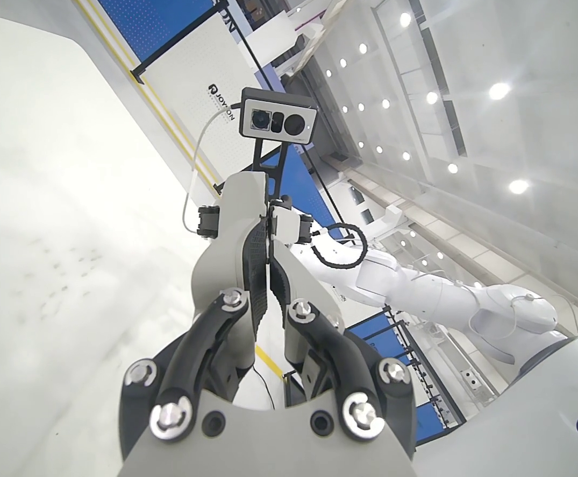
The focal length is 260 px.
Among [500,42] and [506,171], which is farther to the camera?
[506,171]

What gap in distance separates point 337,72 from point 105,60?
26.779ft

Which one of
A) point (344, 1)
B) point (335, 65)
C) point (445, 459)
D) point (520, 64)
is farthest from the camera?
point (335, 65)

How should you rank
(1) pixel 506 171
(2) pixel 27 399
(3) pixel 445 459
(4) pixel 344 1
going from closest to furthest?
(2) pixel 27 399 < (3) pixel 445 459 < (1) pixel 506 171 < (4) pixel 344 1

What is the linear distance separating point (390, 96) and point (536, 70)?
133.39 inches

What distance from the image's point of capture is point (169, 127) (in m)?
2.757

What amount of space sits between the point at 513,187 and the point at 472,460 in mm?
7516

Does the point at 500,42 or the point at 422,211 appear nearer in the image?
the point at 500,42

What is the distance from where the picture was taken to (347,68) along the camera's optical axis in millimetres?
8122

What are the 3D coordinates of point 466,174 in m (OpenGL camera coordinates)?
(4.573, 1.640, -6.737)

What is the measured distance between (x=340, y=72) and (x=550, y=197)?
262.02 inches

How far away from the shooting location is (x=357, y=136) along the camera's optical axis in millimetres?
8841

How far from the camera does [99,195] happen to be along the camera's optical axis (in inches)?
13.60

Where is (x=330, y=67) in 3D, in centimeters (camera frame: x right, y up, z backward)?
(138.1, 569.3, -862.9)

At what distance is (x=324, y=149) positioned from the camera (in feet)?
29.548

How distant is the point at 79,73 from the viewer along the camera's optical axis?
0.434 metres

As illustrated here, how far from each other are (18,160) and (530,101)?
730.5cm

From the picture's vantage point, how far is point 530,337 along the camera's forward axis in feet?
1.412

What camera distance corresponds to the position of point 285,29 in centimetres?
715.7

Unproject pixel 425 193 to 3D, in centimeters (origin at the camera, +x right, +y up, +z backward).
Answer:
(390.0, 128.0, -750.0)

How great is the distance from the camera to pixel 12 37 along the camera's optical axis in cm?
30.5

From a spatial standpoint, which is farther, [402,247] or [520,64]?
[402,247]

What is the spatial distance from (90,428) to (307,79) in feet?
33.974
